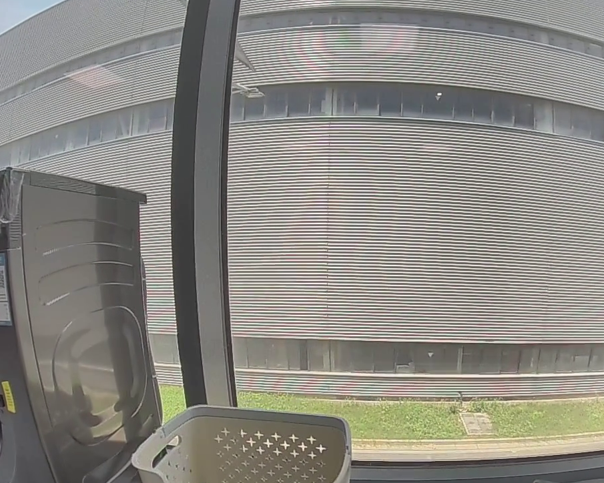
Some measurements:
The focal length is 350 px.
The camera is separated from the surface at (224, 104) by 95 cm.
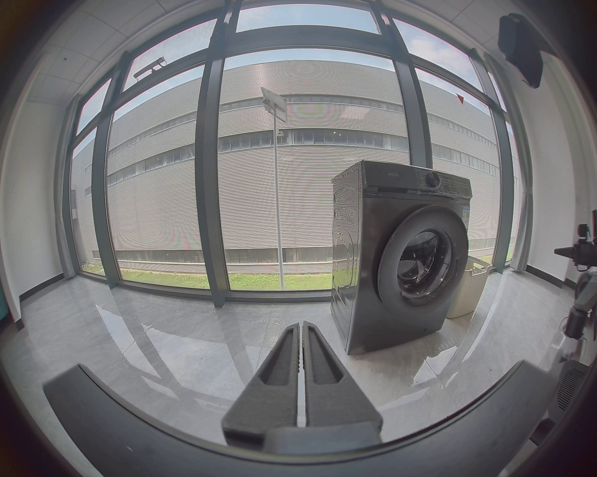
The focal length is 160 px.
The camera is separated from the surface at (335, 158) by 101 cm.
